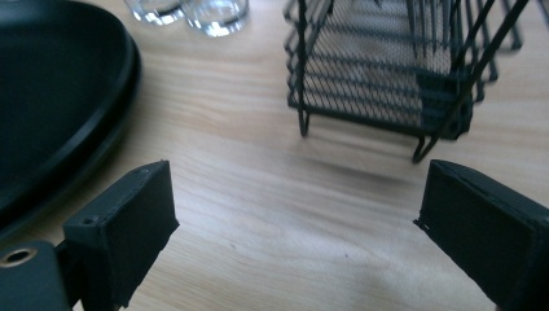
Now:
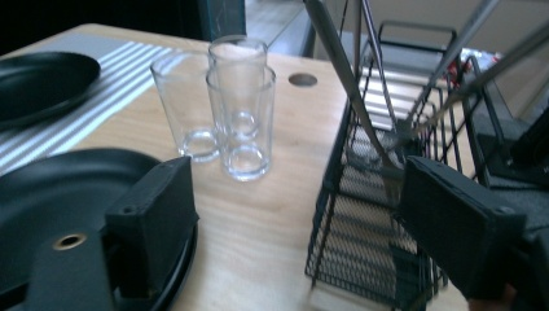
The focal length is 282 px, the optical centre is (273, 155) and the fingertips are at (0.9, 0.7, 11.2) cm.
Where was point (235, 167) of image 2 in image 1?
[202, 23]
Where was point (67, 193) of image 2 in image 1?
out of view
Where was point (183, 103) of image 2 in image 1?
out of view
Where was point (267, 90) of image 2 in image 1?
out of view
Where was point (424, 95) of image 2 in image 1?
out of view
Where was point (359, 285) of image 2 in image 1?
[367, 116]
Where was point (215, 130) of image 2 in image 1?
out of view
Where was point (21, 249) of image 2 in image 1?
out of view
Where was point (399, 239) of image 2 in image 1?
[425, 59]
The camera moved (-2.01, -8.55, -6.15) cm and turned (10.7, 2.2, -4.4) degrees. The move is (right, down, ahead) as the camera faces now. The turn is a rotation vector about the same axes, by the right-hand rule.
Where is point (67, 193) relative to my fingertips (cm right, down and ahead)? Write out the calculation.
Same point in image 1: out of view, so can't triangulate
Depth by eye ≈ 26.9 cm
Right of the camera ≈ -19.8 cm
Down from the camera ≈ 3.7 cm
From the fingertips = (right, down, depth) − fingertips = (-19.8, 3.7, 26.9) − (0.9, 0.7, 11.2) = (-20.7, 3.0, 15.7) cm
Is that point where the fingertips would close? no
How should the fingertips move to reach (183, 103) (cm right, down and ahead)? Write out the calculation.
Same point in image 1: out of view, so can't triangulate
Depth by eye ≈ 26.8 cm
Right of the camera = (x − centre x) × depth / focal length = (183 − 273) × 26.8 / 282 = -8.6 cm
Down from the camera = (y − centre y) × depth / focal length = (103 − 155) × 26.8 / 282 = -4.9 cm
From the fingertips = (right, down, depth) − fingertips = (-8.6, -4.9, 26.8) − (0.9, 0.7, 11.2) = (-9.5, -5.6, 15.6) cm
Is that point where the fingertips would close? no
